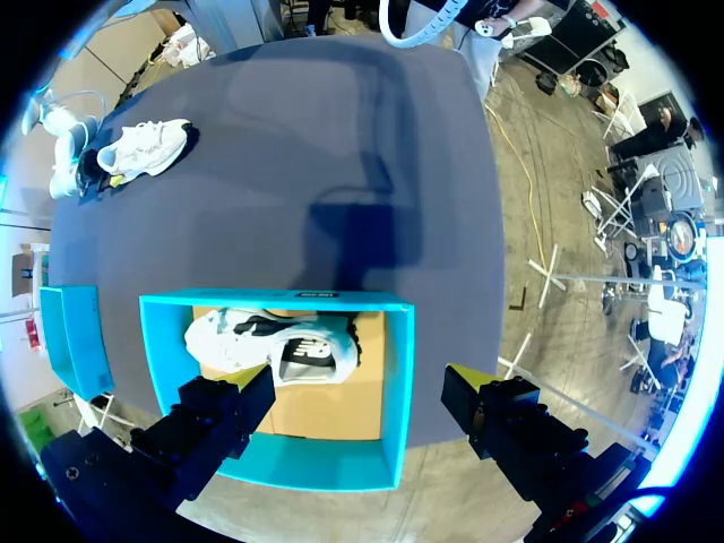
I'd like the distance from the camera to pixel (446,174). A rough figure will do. 0.40 metres
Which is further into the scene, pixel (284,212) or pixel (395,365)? pixel (284,212)
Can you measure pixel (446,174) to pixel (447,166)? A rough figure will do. 0.02 metres
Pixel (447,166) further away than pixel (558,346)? no
